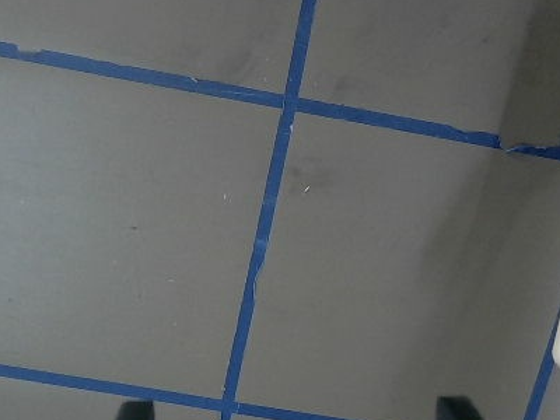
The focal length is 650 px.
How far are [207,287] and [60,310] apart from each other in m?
0.11

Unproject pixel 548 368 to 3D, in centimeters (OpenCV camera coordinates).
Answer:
(20.7, 12.3, 51.7)

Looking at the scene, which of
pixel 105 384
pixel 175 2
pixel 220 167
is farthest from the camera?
pixel 105 384

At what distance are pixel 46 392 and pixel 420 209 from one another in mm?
314

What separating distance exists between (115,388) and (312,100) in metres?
0.26

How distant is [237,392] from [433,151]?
0.23 metres

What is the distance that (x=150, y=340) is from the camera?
1.602ft

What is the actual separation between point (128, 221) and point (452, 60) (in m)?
0.25

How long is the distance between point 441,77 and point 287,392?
0.26m

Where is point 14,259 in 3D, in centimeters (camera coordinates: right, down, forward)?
(-19.3, 3.6, 46.5)

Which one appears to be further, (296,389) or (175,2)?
(296,389)

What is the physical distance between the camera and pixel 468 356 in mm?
509

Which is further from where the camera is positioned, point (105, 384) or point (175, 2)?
point (105, 384)

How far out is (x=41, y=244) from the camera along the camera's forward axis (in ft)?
1.52

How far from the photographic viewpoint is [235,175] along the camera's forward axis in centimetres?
46.1

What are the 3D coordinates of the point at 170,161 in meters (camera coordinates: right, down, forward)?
(-0.078, -0.034, 0.456)

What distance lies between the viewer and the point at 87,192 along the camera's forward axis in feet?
1.50

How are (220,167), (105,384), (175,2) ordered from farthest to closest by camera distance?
(105,384)
(220,167)
(175,2)

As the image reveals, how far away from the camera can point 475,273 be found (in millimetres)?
493

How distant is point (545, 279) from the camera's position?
49.8 centimetres

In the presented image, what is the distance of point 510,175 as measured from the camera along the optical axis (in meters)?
0.47

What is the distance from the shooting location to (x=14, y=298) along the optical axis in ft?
1.55

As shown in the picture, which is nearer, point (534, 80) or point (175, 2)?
point (175, 2)
